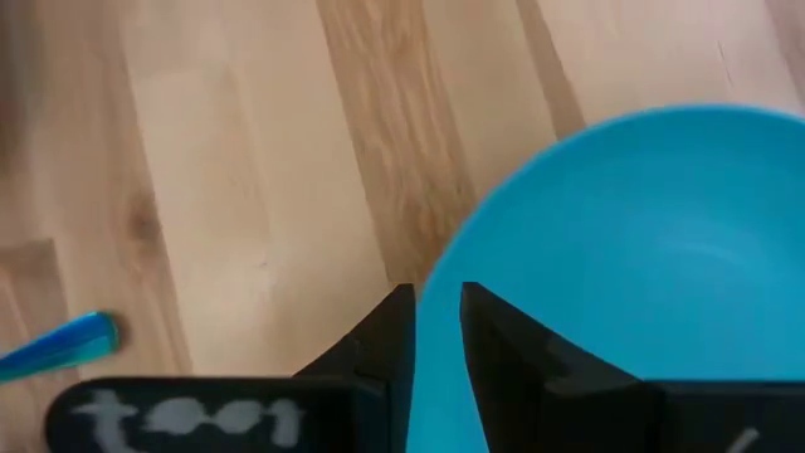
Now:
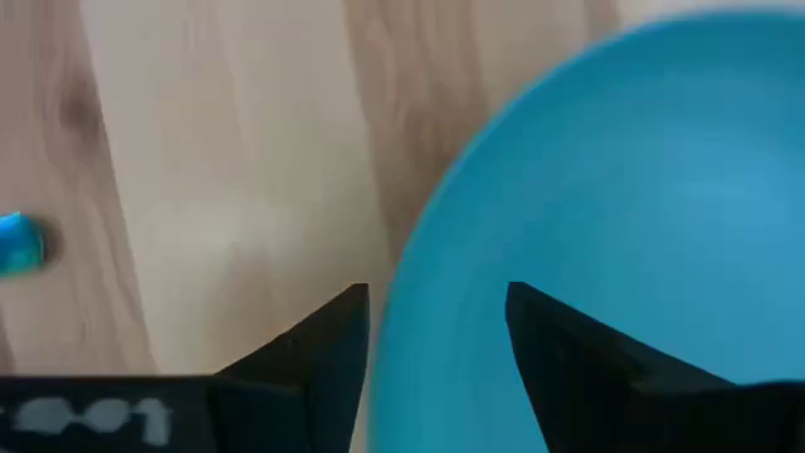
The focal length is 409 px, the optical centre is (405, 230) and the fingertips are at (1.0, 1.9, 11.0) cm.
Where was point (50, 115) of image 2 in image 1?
[120, 230]
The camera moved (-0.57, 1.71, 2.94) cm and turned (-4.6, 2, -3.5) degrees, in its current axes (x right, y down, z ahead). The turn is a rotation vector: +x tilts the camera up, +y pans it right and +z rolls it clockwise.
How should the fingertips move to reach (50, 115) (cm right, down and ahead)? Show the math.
In image 1: (120, 230)
Lens distortion: small
Without the rotation = (120, 230) rotated by (4.6, -2, 3.5) degrees = (98, 178)
Shift in y = 178 - 115 = 63 px
Pixels from centre = 178 - 230 = -52 px
Depth = (focal length * move down - pixels from centre * move ahead) / shift = (409 * 1.71 - (-52) * 2.94) / 63 = (699.39 - (-152.88)) / 63 = 852.27 / 63 = 13.5 cm
Right of the camera ≈ -11.9 cm
Down from the camera ≈ -3.9 cm
Offset = (right, down, depth) - fingertips = (-11.9, -3.9, 13.5) - (1.0, 1.9, 11.0) = (-12.9, -5.8, 2.5) cm
If I closed now, would that point be between the fingertips? no
